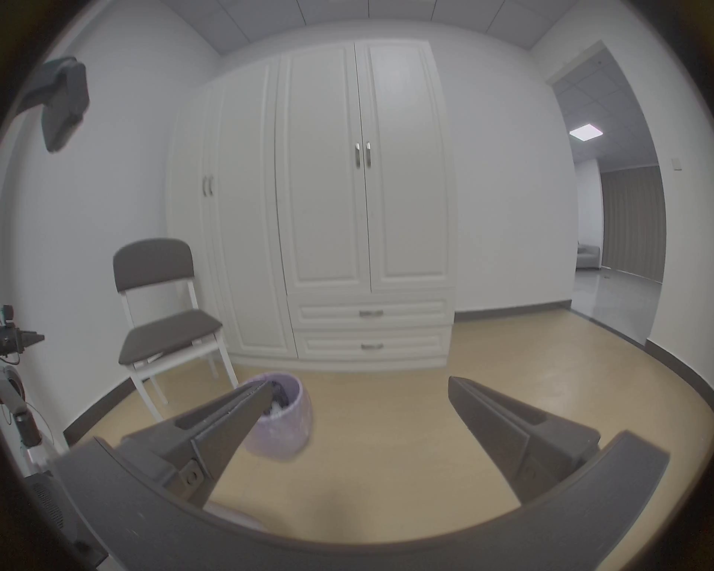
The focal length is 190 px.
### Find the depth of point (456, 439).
Close to 532 mm.

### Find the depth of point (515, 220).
Close to 1146 mm.

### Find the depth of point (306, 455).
Close to 521 mm.

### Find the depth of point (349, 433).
Close to 615 mm.

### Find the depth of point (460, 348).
Close to 1094 mm.

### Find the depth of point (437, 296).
Close to 841 mm.

